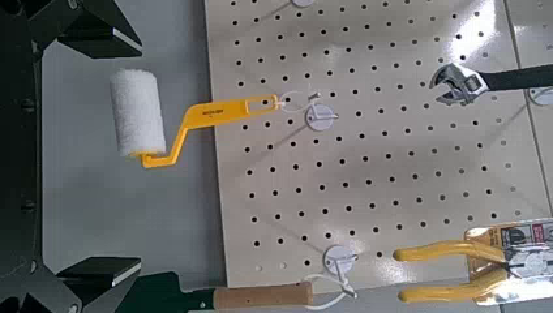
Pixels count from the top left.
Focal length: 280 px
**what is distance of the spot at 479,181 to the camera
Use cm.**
34.3cm

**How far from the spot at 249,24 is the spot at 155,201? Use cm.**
27.4cm

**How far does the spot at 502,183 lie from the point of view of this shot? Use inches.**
13.5in

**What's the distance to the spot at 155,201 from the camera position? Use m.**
0.386m

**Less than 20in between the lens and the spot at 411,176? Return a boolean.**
true

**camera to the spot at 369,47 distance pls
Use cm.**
36.9cm

